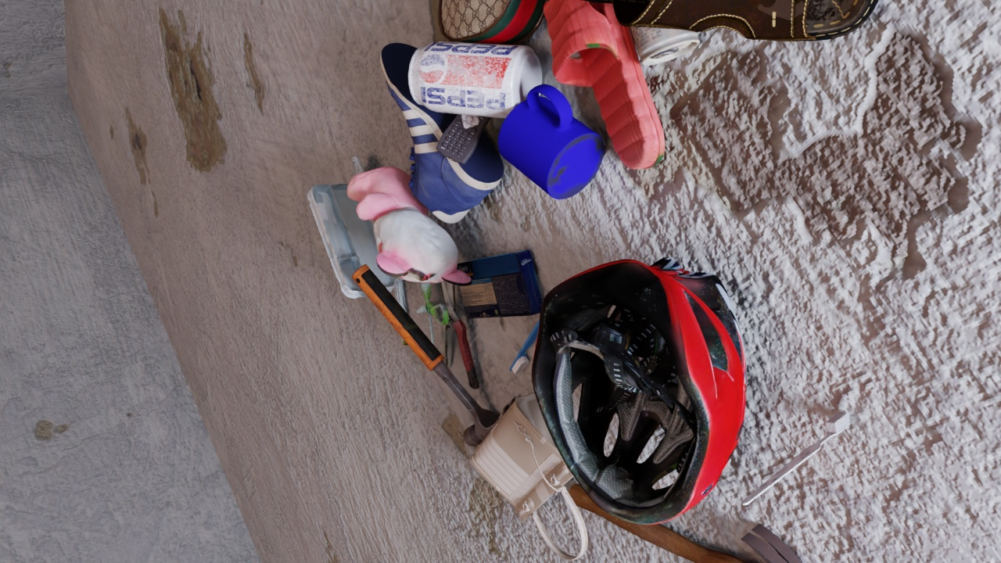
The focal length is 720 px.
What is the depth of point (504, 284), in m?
0.940
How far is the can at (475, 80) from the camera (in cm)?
80.6
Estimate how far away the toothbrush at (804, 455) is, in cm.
56.7
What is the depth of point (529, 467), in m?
0.918
